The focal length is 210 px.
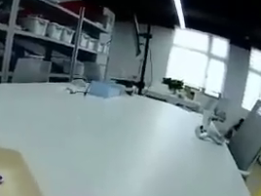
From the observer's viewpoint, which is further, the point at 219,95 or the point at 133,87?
the point at 219,95

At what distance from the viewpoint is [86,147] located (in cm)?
41.1

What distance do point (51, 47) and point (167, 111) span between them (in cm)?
289.4

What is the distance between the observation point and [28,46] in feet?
9.97

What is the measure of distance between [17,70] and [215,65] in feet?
15.64

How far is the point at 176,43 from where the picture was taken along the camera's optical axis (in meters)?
5.43

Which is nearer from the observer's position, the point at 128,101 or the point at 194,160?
the point at 194,160

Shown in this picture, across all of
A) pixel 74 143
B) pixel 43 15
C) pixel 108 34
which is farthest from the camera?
pixel 108 34

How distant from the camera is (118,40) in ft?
17.70

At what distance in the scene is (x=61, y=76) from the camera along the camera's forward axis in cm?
325.2

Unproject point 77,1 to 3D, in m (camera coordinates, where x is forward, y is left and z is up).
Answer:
(3.903, 0.959, 2.056)

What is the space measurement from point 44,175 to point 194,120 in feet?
3.55

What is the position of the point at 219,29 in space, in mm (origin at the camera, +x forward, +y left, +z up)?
(5041, -2524, 1878)

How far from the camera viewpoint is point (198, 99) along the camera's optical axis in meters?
3.61

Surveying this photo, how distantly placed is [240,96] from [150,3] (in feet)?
10.59

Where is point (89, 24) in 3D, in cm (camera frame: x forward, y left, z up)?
(383.3, 72.9, 145.1)

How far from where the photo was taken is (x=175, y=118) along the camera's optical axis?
1078 mm

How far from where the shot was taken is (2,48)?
8.218 feet

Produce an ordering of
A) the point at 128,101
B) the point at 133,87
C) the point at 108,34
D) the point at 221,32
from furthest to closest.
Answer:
the point at 221,32
the point at 108,34
the point at 133,87
the point at 128,101

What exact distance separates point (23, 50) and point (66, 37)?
0.73 m

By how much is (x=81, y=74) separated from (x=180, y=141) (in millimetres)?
3150

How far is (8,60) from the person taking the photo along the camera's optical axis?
2.07 metres

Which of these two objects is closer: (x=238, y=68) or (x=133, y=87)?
(x=133, y=87)
